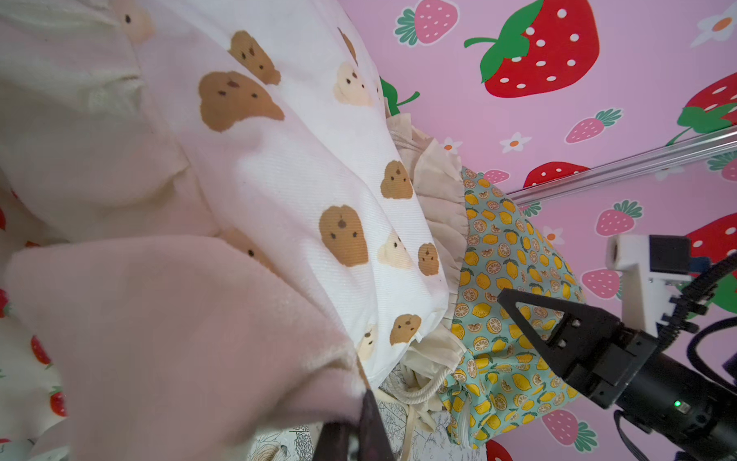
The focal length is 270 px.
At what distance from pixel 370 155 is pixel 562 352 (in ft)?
0.752

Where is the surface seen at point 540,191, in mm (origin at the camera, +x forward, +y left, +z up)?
(769, -465, 96)

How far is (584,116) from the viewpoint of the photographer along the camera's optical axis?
0.581 metres

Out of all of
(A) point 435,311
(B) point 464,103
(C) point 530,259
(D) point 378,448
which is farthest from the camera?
(B) point 464,103

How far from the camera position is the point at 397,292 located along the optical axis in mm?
231

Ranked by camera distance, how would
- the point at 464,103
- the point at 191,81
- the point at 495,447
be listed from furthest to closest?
the point at 495,447 → the point at 464,103 → the point at 191,81

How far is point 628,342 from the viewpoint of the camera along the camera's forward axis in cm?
20.8

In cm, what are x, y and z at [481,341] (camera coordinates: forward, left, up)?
(36.6, -14.9, -13.9)

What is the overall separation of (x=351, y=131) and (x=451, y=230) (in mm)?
221

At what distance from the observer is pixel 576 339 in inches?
9.06

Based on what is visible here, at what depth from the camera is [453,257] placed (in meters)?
0.392

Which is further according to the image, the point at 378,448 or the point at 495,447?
the point at 495,447

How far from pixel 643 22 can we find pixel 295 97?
1.817 ft

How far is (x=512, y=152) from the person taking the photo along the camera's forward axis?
0.681m

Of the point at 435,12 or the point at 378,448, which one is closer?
the point at 378,448

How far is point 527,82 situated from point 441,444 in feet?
2.037

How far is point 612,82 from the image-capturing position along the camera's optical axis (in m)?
0.515

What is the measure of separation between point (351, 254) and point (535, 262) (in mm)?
353

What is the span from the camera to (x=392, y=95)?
0.567 meters

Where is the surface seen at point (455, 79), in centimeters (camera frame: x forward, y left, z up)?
(52.7, -16.0, 26.2)

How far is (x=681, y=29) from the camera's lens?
1.440ft

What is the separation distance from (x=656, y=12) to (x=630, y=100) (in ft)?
0.518

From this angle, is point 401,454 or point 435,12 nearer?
point 401,454
